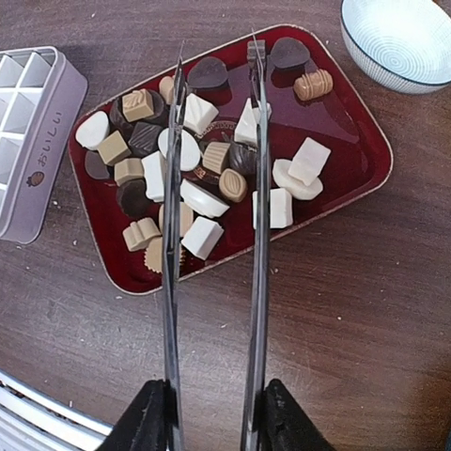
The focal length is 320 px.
Tell me the sideways distance I'd have to cover to line up with the white-gridded tin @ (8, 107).
left 18.8 cm

What is the forward (approach-axis) distance from the jaw tips to the dark chocolate @ (144, 138)?
approx. 19.1 cm

fingertips to the red tray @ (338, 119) under 30 cm? Return a boolean.
true

Is the dark chocolate @ (144, 138) sitting left or right of the fingertips?
left

Depth of the white-gridded tin from the viewer?
approx. 24.3 cm

